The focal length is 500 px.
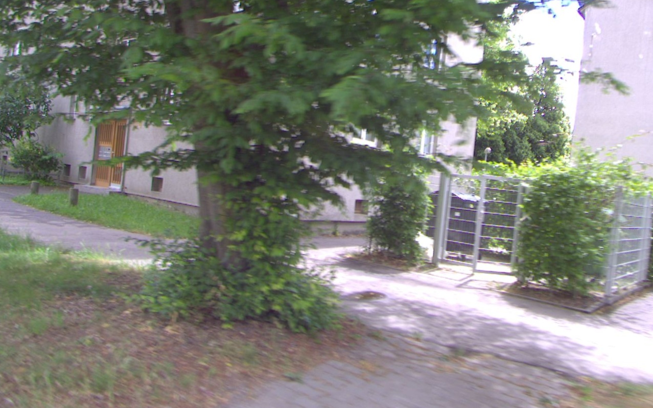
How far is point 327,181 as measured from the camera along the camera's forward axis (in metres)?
4.51

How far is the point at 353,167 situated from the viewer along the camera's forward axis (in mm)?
3966

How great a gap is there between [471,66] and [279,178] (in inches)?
88.3

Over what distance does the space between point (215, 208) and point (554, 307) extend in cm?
477

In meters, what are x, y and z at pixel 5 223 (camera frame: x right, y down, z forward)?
(-5.60, 0.33, 9.65)

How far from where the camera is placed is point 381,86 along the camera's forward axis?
109 inches

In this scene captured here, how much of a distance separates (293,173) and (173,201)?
380 inches

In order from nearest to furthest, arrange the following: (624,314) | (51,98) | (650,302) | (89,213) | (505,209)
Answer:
(51,98) < (624,314) < (650,302) < (89,213) < (505,209)

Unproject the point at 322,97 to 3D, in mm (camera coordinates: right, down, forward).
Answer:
(-21, -645, 3194)

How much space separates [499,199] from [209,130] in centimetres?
973

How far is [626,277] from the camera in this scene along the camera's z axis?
827cm

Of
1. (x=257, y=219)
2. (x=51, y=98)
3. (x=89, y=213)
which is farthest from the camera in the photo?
(x=89, y=213)

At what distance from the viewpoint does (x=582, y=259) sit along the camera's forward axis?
6.98 meters

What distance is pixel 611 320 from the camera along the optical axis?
6197mm

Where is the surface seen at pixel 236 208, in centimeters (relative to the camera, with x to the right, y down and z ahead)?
(-74, 3, 434)

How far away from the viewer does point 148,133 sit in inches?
575

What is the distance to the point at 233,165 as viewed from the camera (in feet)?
13.2

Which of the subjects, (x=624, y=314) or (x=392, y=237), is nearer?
(x=624, y=314)

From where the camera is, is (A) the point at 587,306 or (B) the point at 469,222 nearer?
(A) the point at 587,306

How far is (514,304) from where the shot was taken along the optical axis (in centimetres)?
662

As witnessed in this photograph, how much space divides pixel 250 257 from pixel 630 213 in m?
6.79

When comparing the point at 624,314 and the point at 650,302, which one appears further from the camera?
the point at 650,302

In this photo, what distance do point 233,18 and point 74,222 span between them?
9.14 m
